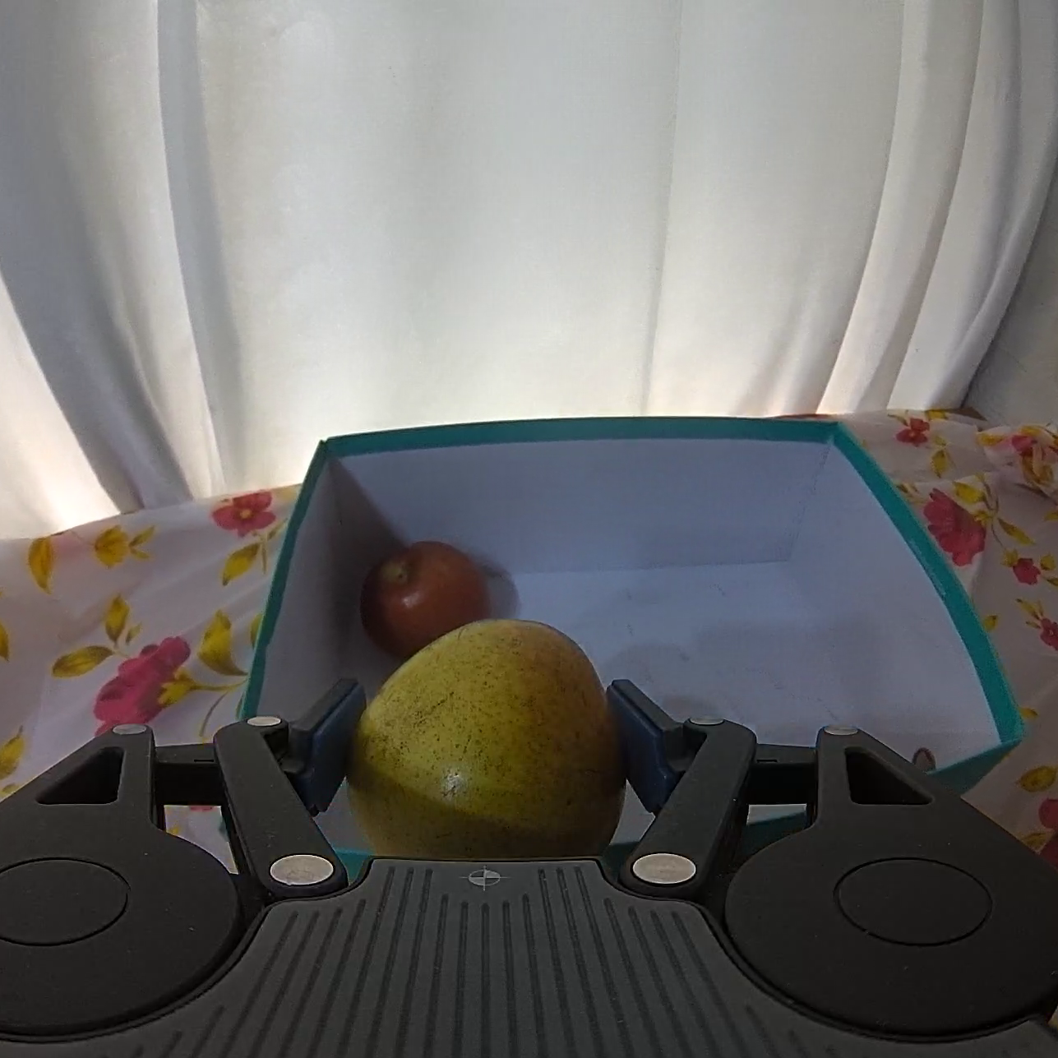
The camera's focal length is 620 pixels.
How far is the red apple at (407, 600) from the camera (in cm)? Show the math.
Real span ≈ 6.9 cm
Edge pixels: (363, 623), (480, 564)
Apparent span = sqrt((480 - 363)^2 + (623 - 564)^2) = 131 px
Distance = focal length * real span / apparent span = 620 * 6.9 / 131 = 32.7 cm
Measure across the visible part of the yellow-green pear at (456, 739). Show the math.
Real span ≈ 5.1 cm
Edge pixels: (353, 739), (618, 739)
Apparent span = 618 - 353 = 265 px
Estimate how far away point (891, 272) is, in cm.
38.1
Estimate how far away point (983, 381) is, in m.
0.491
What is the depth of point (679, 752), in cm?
9.8
